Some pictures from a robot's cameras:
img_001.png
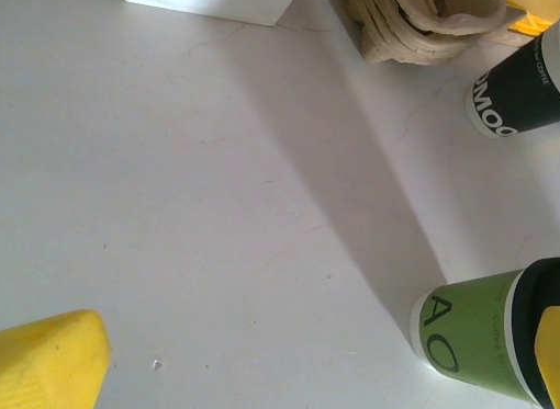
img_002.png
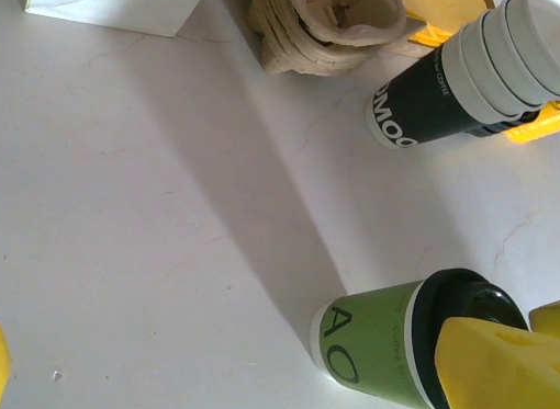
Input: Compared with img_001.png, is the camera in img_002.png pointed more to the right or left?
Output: right
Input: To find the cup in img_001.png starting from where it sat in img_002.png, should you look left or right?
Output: right
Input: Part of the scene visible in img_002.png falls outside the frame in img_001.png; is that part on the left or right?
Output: right
